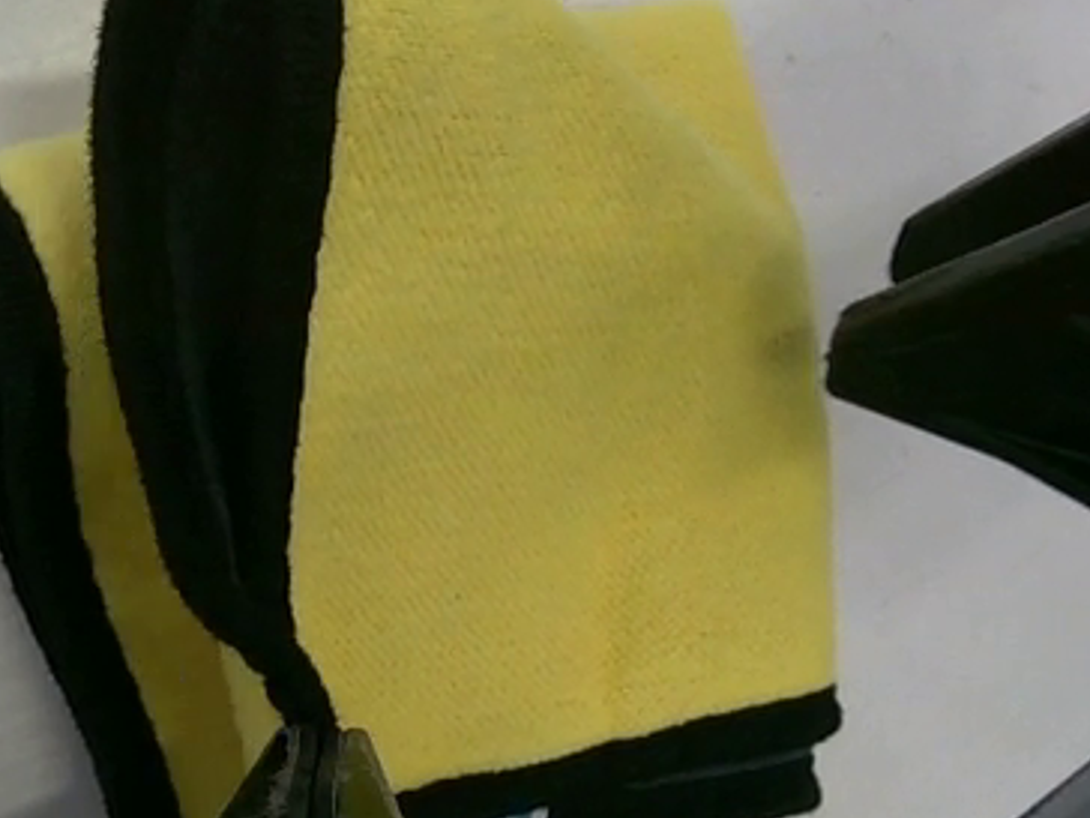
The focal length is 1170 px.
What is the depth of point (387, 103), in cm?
15.2
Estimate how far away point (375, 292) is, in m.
0.161
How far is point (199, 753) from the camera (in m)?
0.177
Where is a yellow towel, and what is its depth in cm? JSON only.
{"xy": [462, 337], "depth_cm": 17.1}
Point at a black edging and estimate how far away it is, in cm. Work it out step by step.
Pixel: (223, 37)
Opposite edges: (100, 273), (313, 276)
Apparent size = sqrt((313 - 100)**2 + (276 - 273)**2) = 213 px
Real size ~ 2.7 cm
Depth = focal length * real size / apparent size = 1170 * 2.7 / 213 = 14.8 cm
